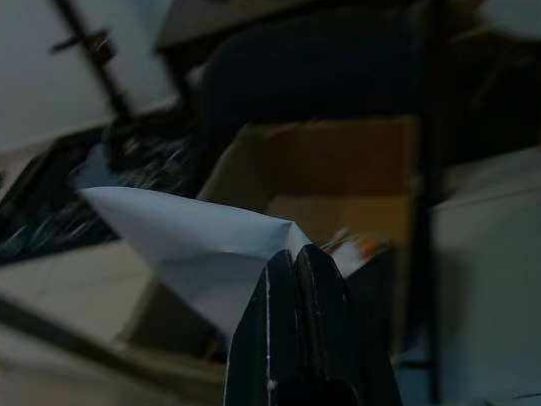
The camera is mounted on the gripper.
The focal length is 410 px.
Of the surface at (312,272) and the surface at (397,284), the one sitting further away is the surface at (397,284).
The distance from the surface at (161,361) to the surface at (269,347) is 43.3cm.
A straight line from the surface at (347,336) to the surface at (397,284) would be 43.8cm long.
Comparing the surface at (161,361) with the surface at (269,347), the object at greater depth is the surface at (161,361).
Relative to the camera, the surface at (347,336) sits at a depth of 7.4cm.
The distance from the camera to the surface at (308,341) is 7.4cm.
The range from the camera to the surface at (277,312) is 7.9cm.
